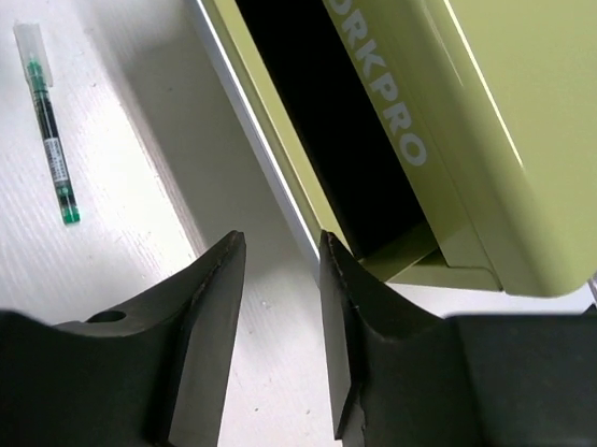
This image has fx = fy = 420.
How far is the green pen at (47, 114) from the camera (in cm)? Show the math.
True span ≈ 14.4 cm
Endpoints: (25, 24), (75, 223)
Span in the image = √((75 − 25)² + (223 − 24)²) = 205 px
Distance = focal length × true span / span in the image = 420 × 14.4 / 205 = 29.5 cm
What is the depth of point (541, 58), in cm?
19.2
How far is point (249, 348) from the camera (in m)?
0.325
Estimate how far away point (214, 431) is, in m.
0.101
